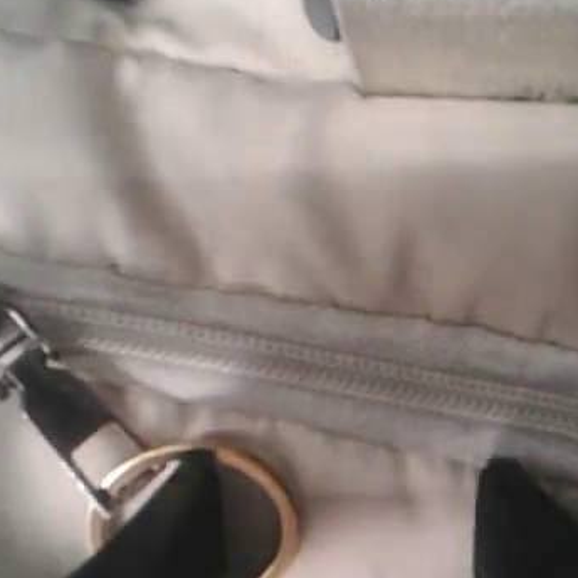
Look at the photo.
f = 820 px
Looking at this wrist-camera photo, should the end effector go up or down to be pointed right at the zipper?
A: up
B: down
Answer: A
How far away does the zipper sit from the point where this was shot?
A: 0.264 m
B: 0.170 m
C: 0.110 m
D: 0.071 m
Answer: C
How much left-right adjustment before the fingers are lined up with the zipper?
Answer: Left by 0.008 m
